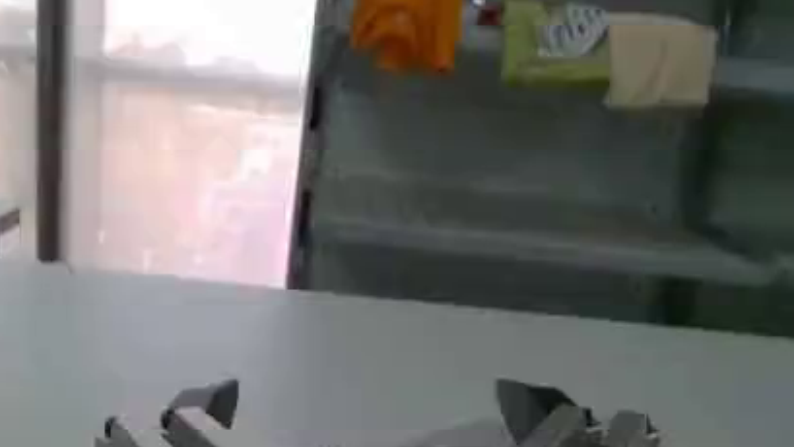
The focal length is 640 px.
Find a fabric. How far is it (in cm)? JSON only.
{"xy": [556, 51], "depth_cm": 110.2}
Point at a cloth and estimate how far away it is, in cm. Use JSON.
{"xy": [410, 6], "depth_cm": 107.2}
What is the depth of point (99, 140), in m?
1.738
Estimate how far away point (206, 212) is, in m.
1.773
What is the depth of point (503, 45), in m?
1.098
